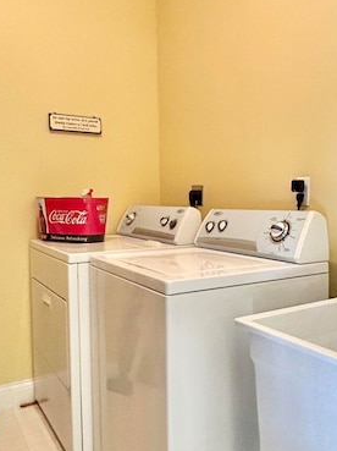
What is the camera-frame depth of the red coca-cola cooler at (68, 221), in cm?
201.8
